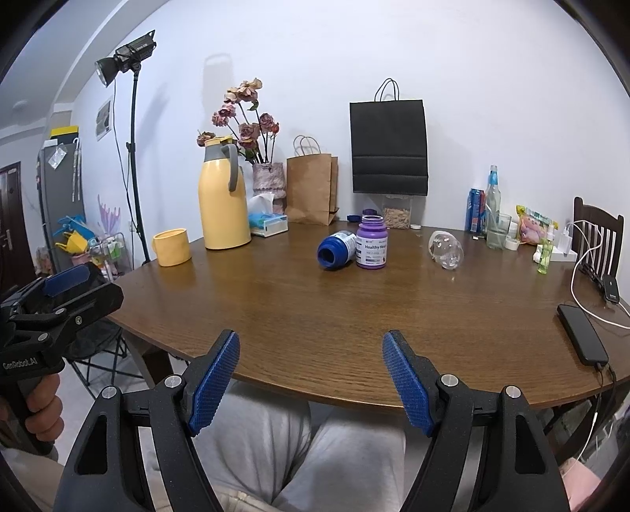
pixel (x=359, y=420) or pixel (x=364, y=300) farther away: pixel (x=364, y=300)
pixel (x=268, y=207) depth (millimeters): 738
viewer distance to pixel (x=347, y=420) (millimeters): 300
